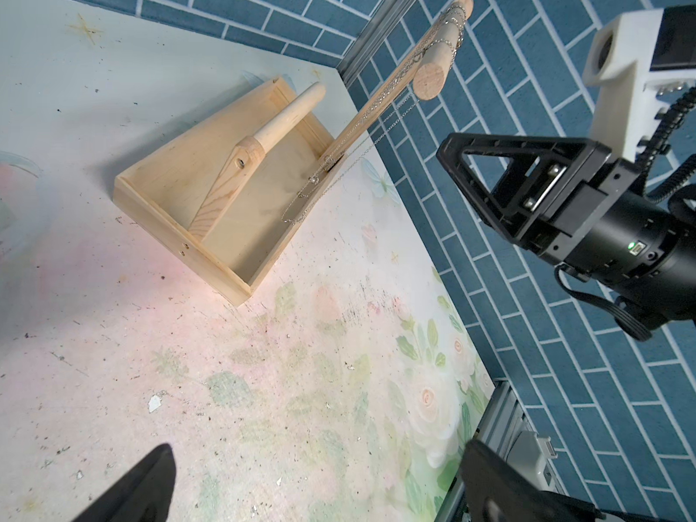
Point [134, 324] to point [54, 161], how far? (Unit: metres) -> about 0.15 m
Would you say point [469, 406] is behind point [134, 324], depth-wise, from the camera's view? -> yes
What is the depth value of point [665, 255]? (Unit: metres) -> about 0.20 m
Given 0.27 m, is point [584, 110] nearer the camera than that? -> no
What is the depth separation between point [54, 161] and point [480, 253], the farther of the two? (Unit: metres) -> about 0.39 m
